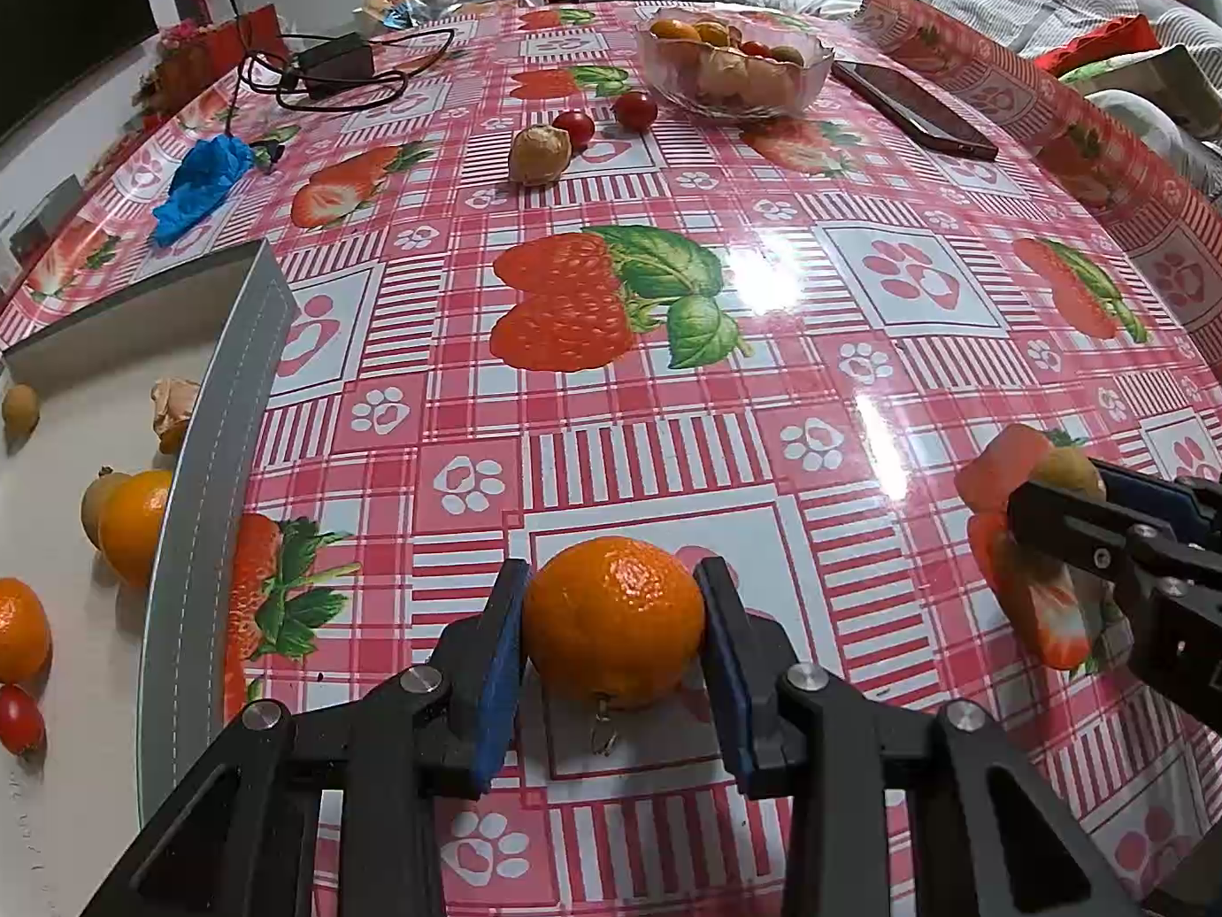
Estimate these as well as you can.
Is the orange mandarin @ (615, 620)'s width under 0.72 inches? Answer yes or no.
no
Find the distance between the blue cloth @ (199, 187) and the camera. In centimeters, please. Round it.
26 centimeters
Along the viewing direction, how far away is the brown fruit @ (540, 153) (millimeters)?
216 millimeters
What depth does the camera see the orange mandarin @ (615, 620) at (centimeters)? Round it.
9 centimeters
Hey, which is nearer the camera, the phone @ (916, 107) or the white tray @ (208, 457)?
the white tray
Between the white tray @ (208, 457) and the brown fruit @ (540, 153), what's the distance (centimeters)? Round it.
18 centimeters
